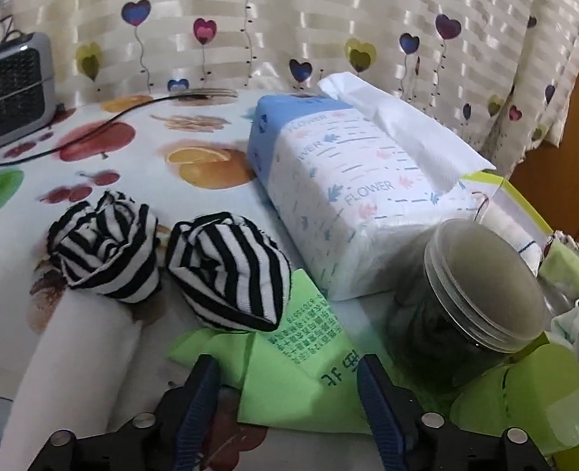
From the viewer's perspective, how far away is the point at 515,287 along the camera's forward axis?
0.109m

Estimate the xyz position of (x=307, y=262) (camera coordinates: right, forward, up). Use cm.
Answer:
(1.0, 16.1, -1.4)

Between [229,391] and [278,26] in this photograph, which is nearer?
[229,391]

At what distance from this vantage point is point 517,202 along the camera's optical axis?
0.865 feet

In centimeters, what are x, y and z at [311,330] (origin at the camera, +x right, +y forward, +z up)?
(1.0, 12.9, -4.2)

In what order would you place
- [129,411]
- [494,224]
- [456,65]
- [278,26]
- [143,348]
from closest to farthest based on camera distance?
[129,411], [143,348], [494,224], [278,26], [456,65]

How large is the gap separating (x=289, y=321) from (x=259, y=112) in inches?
5.57

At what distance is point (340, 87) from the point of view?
0.198 m

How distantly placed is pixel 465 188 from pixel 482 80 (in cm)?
75.1

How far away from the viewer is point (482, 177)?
0.909 feet

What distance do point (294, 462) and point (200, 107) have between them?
354 millimetres

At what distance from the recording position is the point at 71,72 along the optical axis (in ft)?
1.156

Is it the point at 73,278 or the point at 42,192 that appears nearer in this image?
the point at 73,278

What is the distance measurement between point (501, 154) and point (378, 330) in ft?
3.072

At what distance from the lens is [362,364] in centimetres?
10.5

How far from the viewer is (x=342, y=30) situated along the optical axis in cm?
49.0

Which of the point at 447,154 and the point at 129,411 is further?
the point at 447,154

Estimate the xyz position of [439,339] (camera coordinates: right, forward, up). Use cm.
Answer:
(6.5, 11.3, -4.3)

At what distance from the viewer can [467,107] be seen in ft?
2.192

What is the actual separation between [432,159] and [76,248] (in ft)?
0.572

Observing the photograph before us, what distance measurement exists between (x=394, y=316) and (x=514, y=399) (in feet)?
0.266

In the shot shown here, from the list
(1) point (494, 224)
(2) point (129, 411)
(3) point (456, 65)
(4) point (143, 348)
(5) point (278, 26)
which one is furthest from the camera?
(3) point (456, 65)

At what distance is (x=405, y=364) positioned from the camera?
135 mm
